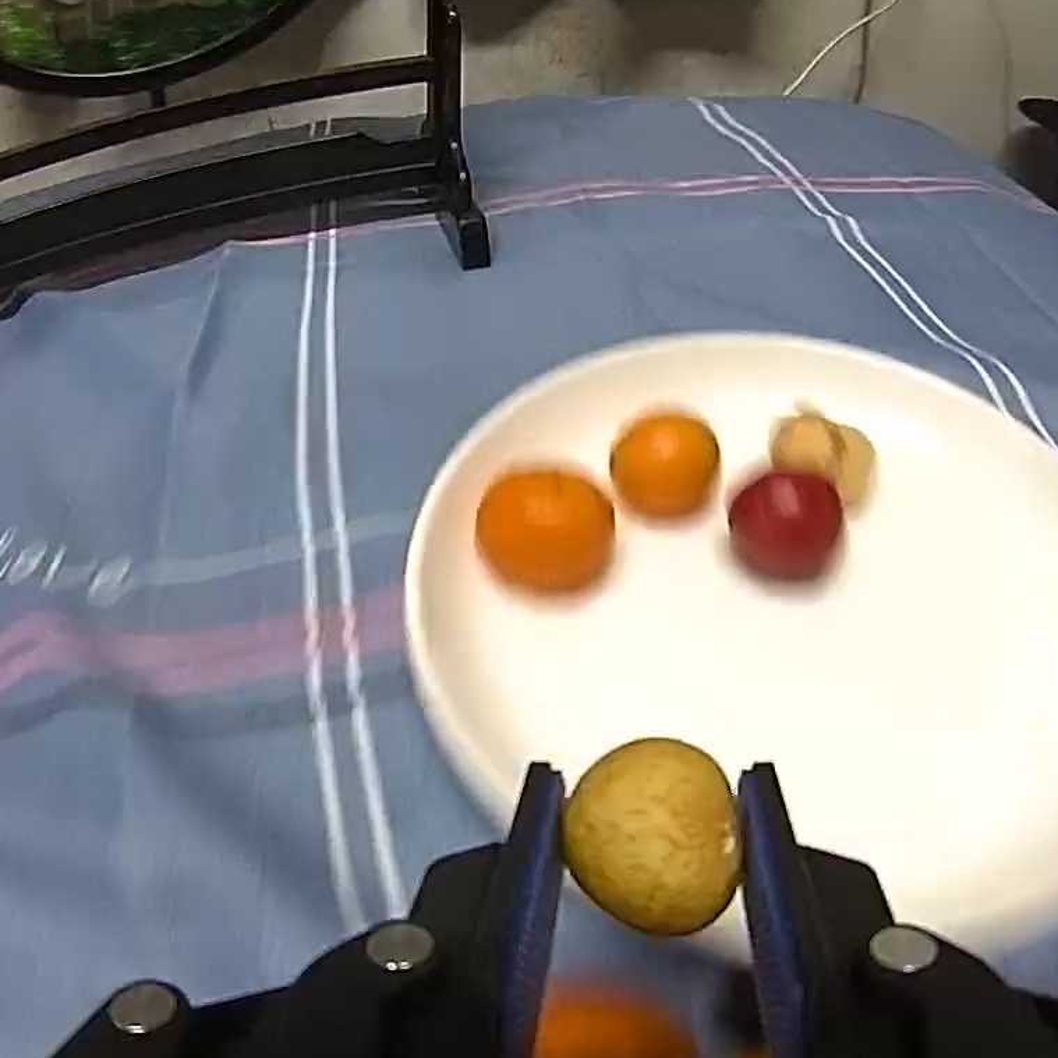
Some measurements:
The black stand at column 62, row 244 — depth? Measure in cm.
39.8

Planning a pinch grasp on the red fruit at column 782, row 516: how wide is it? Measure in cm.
3.7

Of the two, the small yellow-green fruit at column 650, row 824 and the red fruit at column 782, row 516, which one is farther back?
red fruit

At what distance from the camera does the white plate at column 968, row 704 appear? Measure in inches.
10.5

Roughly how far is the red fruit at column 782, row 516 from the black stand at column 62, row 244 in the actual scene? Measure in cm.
44.8

